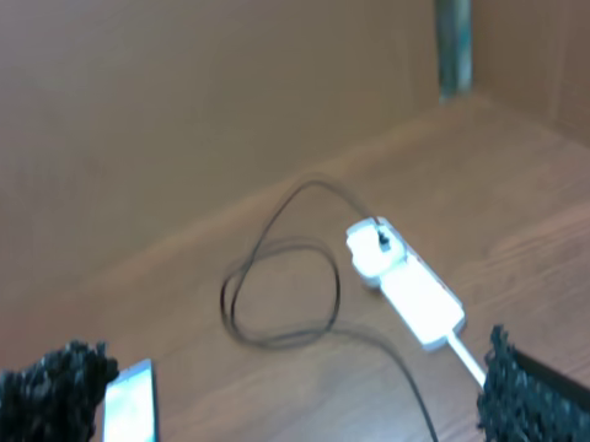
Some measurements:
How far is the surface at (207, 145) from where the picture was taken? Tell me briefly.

Its depth is about 28.8 inches.

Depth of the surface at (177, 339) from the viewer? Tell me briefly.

Close to 24.0 inches.

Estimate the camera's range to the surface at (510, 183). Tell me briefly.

I'd estimate 24.1 inches.

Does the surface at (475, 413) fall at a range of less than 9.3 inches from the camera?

no

